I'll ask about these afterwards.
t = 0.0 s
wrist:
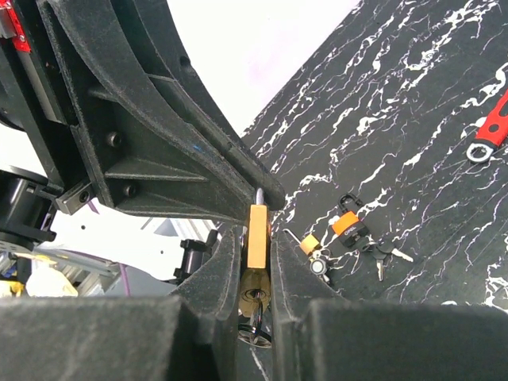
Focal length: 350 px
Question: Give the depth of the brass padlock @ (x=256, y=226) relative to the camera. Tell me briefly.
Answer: Measured from the camera, the brass padlock @ (x=256, y=226) is 13.3cm away.

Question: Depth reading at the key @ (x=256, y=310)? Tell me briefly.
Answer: The distance between the lens and the key @ (x=256, y=310) is 12.4cm.

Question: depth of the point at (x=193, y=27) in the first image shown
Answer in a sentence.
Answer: The camera depth at the point at (x=193, y=27) in the first image shown is 69.3cm.

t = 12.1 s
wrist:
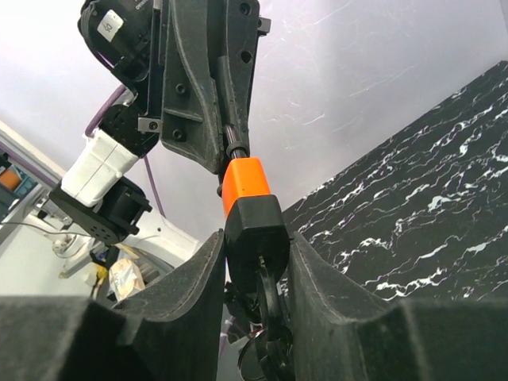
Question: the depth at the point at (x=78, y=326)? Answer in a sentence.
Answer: The range from the camera to the point at (x=78, y=326) is 3.2cm.

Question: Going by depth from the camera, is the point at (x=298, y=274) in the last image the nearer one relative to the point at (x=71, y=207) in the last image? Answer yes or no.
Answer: Yes

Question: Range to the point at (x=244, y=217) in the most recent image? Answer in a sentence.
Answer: Along the camera's viewing axis, the point at (x=244, y=217) in the most recent image is 12.9cm out.

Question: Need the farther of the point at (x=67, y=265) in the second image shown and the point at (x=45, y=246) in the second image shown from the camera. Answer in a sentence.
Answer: Looking at the point at (x=67, y=265) in the second image shown and the point at (x=45, y=246) in the second image shown, the one further back is the point at (x=45, y=246) in the second image shown.

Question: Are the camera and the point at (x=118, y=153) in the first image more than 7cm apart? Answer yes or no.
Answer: Yes

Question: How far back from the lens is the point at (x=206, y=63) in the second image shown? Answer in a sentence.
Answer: The distance between the lens and the point at (x=206, y=63) in the second image shown is 20.1cm.

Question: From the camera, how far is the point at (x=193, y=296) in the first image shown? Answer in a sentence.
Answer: The distance from the camera to the point at (x=193, y=296) in the first image shown is 7.9cm.

